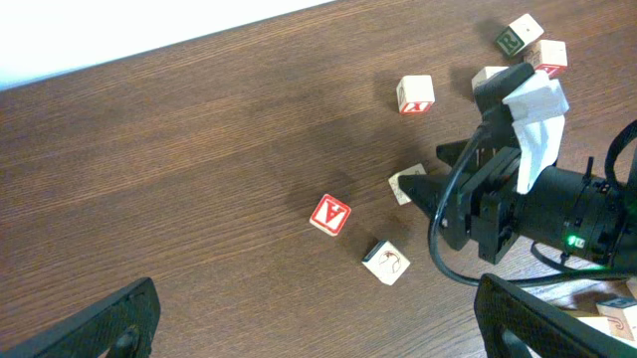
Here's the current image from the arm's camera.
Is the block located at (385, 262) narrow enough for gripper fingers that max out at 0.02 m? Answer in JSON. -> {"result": false}
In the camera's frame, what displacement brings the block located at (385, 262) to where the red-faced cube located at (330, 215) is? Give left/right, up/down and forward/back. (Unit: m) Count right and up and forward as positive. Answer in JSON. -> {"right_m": -0.051, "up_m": 0.043, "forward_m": 0.007}
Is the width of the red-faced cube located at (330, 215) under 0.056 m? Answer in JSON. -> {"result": true}
